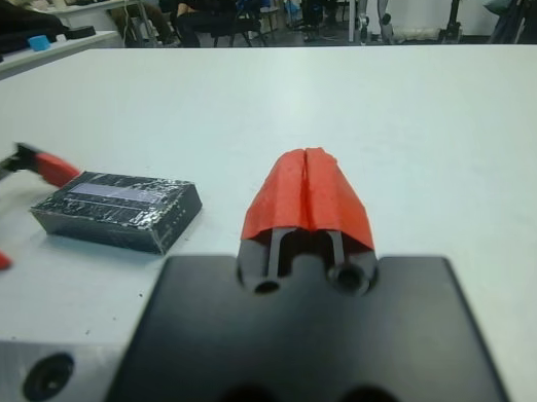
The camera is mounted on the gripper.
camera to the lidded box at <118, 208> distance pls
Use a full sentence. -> Relative to the camera, the lidded box at <118, 208> sits at a depth of 0.23 metres.
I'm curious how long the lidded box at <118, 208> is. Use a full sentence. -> The maximum extent of the lidded box at <118, 208> is roughly 0.12 metres.
